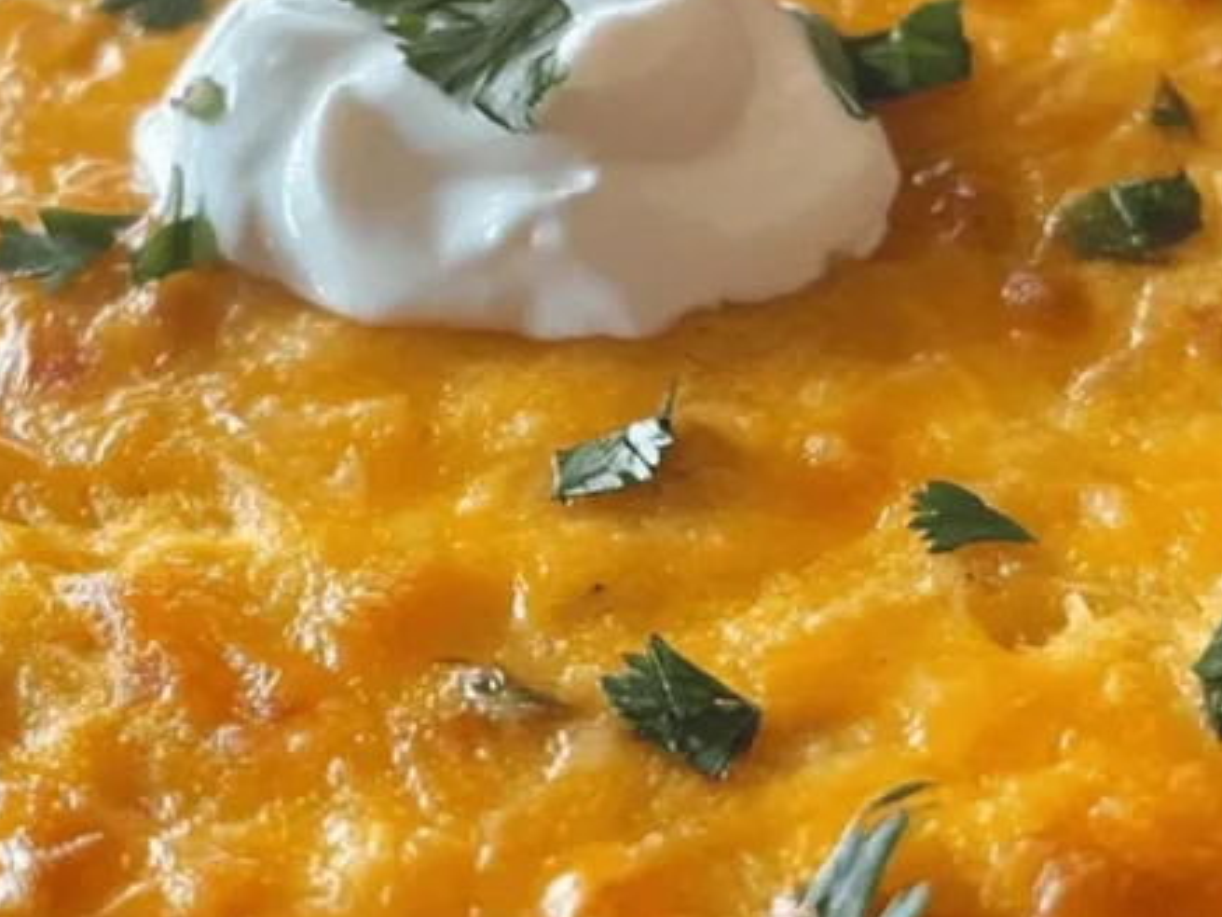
How much distance separates the camera from the white sour cream swirl?
1: 0.372 m
2: 0.214 m
1
